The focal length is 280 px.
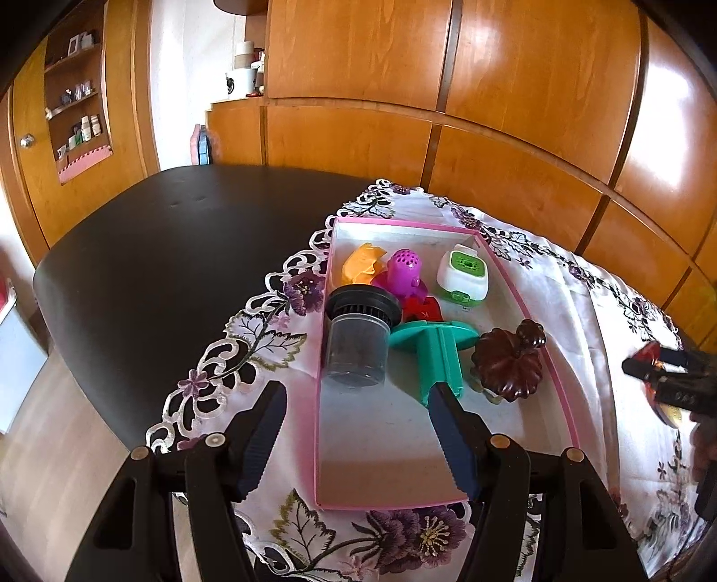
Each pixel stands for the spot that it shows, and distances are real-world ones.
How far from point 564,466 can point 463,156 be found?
53.4 cm

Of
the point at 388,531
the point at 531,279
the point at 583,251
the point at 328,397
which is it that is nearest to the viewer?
the point at 388,531

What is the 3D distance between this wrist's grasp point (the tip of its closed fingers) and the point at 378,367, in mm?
46

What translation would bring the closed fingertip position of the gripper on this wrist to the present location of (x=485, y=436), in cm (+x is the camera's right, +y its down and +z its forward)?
(4.3, 0.6, -5.4)

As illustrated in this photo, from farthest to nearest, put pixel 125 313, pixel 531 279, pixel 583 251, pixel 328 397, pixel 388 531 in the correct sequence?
pixel 583 251 > pixel 531 279 > pixel 125 313 > pixel 328 397 > pixel 388 531

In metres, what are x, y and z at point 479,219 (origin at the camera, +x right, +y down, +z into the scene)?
(0.220, -0.166, 0.436)

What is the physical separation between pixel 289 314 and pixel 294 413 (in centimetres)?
9.6

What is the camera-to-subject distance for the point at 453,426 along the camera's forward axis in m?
0.09

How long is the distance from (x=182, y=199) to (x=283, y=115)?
0.934ft

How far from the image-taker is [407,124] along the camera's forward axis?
431 millimetres

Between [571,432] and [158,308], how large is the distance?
397 mm

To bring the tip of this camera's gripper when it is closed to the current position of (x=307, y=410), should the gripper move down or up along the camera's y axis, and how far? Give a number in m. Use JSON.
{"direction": "down", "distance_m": 0.034}

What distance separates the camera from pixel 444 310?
0.853 ft

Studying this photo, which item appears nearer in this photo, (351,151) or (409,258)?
(409,258)

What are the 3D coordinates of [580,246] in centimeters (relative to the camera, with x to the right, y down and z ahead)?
(49.5, -14.8, 44.6)

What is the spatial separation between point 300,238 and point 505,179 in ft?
1.34

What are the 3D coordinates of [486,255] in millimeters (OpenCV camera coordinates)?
(158, -69, 302)

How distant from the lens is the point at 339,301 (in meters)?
0.19

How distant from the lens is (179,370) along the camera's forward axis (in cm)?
19.4

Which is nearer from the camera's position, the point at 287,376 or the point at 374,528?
the point at 374,528

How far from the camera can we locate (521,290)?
0.991ft

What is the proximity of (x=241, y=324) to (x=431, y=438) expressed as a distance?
7.27 inches

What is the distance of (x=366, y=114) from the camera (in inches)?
17.32

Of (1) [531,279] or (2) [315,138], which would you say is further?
(2) [315,138]

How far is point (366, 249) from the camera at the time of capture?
0.908ft

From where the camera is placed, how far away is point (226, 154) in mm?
617

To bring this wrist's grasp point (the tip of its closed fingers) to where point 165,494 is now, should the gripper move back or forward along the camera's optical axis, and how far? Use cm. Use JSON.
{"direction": "back", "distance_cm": 7.6}
